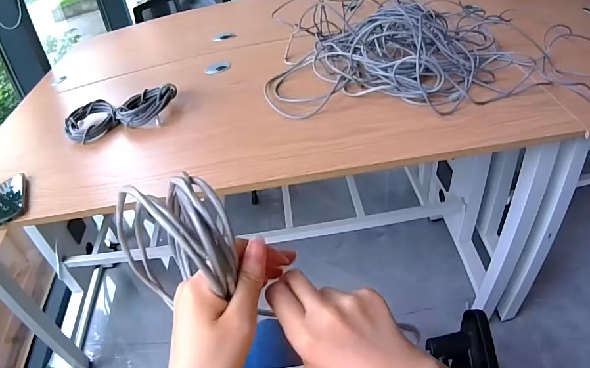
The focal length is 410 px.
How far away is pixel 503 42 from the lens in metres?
0.905

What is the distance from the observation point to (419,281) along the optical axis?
1.417 metres

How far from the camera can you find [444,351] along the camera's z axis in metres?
0.520

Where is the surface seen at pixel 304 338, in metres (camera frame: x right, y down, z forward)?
(0.008, 0.098, 0.244)

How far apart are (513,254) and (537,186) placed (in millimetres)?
233

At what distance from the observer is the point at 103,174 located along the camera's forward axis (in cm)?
69.4

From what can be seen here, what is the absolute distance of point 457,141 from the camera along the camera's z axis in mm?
673

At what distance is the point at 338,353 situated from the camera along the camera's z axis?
24.0cm

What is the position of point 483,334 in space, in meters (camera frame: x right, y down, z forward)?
(0.272, 0.206, 0.499)

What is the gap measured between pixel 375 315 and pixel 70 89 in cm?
116.3

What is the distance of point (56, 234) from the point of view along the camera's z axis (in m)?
1.077

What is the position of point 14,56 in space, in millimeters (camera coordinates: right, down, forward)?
(-1024, -489, 1188)

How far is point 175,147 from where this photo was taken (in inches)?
28.57

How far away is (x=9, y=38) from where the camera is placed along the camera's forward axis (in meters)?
1.137
